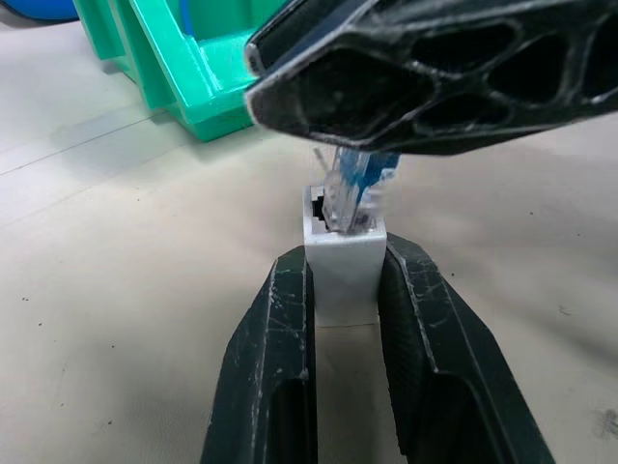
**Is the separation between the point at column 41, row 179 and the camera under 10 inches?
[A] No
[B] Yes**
B

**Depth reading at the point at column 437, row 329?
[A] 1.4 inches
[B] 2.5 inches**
B

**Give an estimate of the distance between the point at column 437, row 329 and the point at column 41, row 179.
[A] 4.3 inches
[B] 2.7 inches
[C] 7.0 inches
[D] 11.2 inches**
C

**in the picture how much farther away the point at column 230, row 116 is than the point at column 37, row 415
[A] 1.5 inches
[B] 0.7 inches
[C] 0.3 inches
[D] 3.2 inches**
D

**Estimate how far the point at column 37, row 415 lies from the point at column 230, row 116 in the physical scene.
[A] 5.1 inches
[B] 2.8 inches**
A

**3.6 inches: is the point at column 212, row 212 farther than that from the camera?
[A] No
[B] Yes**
B

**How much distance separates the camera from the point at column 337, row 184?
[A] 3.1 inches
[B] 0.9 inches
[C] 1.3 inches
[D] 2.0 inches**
A

